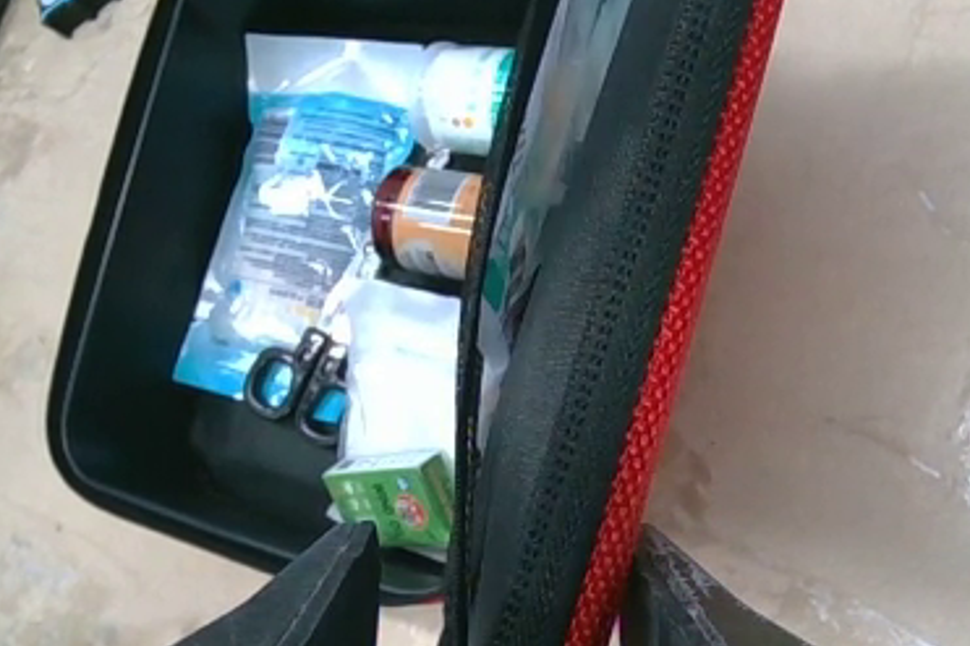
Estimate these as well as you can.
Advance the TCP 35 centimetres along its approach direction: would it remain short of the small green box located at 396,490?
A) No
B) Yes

A

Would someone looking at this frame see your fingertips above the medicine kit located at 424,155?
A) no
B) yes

A

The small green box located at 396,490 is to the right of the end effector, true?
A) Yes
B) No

B

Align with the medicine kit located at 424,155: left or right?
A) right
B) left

B

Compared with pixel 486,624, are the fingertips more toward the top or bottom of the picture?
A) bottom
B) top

B

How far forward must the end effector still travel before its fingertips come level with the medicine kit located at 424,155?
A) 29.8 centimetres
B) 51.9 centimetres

A

